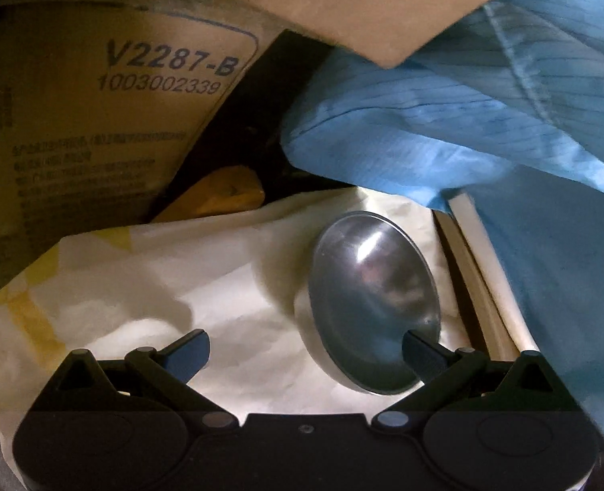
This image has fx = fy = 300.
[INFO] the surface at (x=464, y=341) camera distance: 319 mm.
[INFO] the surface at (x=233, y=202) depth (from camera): 169 mm.
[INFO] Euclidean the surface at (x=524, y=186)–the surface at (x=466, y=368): 209 mm.
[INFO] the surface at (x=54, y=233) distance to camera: 138 mm.
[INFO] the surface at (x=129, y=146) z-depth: 118 mm.
